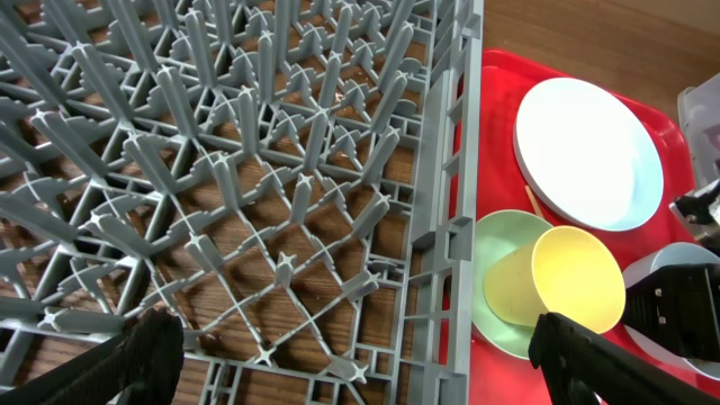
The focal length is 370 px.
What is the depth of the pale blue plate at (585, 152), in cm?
39.1
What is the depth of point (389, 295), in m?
0.31
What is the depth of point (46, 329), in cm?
23.7
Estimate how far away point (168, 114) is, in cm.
31.4
